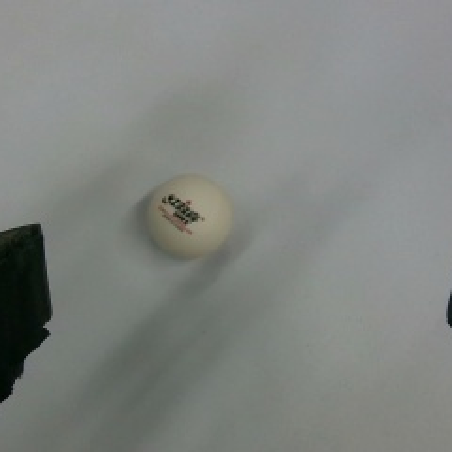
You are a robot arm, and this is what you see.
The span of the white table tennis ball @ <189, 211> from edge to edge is 4 centimetres.
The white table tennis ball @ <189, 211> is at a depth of 18 centimetres.
